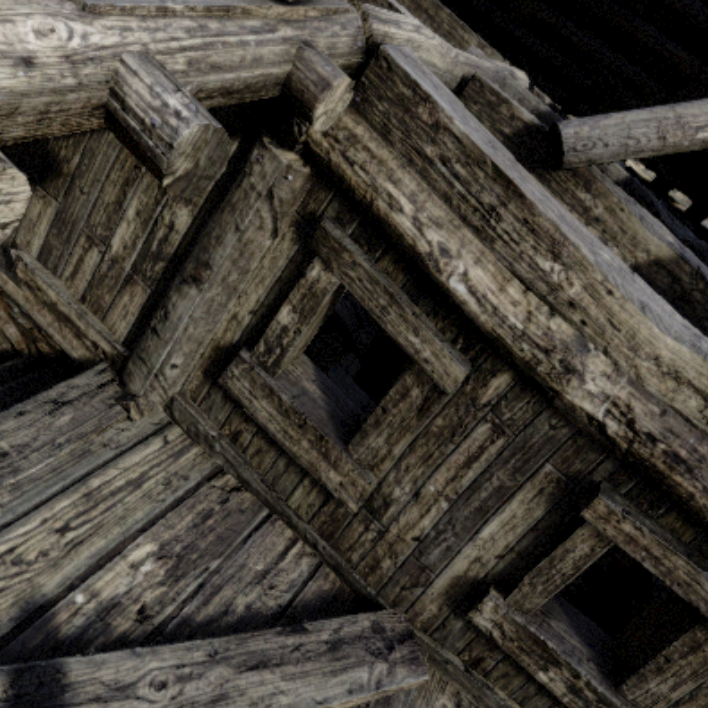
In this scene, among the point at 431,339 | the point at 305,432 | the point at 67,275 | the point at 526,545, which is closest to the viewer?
the point at 431,339

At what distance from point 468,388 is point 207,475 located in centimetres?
210

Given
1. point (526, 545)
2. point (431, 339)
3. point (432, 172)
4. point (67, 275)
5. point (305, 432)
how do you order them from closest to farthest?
point (432, 172)
point (431, 339)
point (526, 545)
point (305, 432)
point (67, 275)

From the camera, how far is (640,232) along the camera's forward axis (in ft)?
16.5

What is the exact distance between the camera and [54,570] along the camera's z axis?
3.61 meters

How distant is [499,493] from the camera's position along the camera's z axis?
12.5 feet

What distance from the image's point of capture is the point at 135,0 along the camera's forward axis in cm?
212

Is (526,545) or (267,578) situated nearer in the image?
(526,545)

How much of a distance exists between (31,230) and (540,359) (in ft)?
12.8

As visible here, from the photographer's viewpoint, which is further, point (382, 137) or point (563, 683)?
point (563, 683)

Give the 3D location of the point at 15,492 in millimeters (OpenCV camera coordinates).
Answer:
(-1971, 791, 3776)

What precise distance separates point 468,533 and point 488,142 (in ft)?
8.49

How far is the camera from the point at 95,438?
4258mm

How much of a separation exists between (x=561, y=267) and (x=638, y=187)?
422 cm

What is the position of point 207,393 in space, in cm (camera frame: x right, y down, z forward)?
(-108, 28, 456)

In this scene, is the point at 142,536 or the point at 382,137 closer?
the point at 382,137

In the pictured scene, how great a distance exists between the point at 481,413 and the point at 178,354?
221 cm

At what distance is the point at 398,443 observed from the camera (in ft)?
13.3

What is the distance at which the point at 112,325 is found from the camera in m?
4.59

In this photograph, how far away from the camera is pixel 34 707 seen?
10.2 feet

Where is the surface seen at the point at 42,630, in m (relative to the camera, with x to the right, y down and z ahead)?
(-1.60, 1.43, 3.40)

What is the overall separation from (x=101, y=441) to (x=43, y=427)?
0.36m

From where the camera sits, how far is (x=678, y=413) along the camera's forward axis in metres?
3.12
